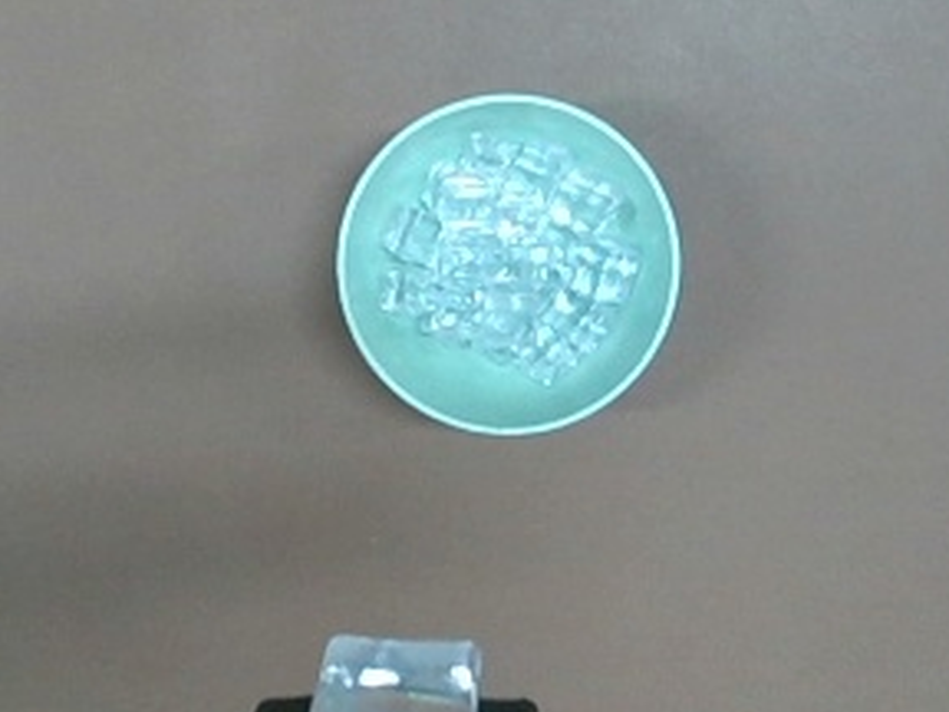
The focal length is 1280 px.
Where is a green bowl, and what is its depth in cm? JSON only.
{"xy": [446, 380], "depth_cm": 53.3}
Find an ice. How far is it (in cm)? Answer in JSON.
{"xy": [393, 710], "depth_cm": 14.6}
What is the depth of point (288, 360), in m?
0.561
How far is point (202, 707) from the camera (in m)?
0.587
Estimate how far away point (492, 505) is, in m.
0.569
